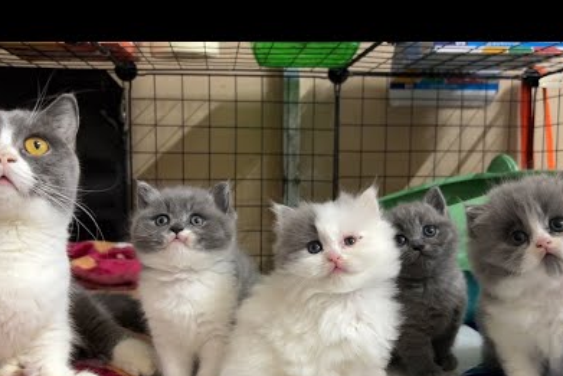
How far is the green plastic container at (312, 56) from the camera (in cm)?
73.6
